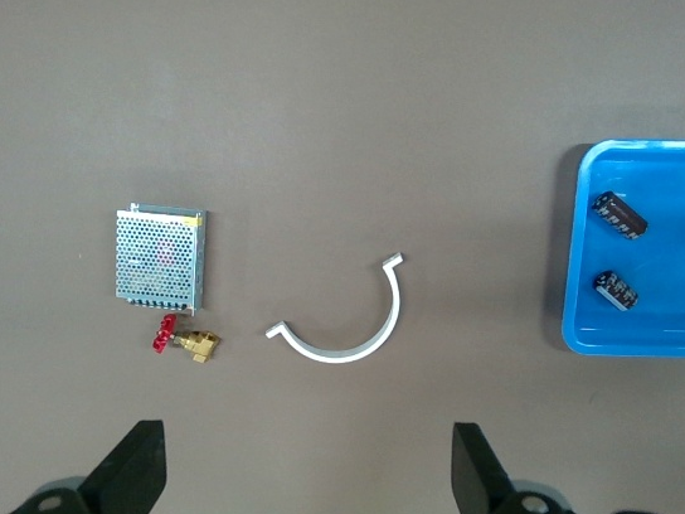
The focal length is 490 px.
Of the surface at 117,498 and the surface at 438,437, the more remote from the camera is the surface at 438,437.
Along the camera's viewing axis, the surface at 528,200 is 24.0in out.
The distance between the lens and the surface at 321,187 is 24.1in.
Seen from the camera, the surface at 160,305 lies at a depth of 24.1in.
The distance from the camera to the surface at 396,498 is 26.9in.
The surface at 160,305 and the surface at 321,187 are 9.9in apart.
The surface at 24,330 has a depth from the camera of 25.6in.
